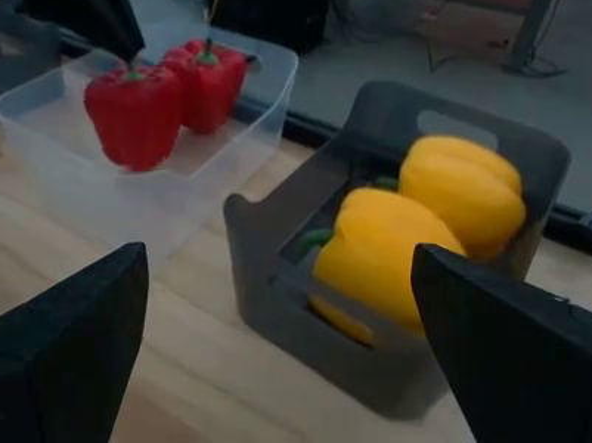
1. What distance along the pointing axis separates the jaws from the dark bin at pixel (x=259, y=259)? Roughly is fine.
11 cm forward.
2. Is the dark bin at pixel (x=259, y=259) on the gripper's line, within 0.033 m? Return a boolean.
false
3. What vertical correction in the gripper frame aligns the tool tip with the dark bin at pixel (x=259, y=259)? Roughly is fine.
6 cm down.
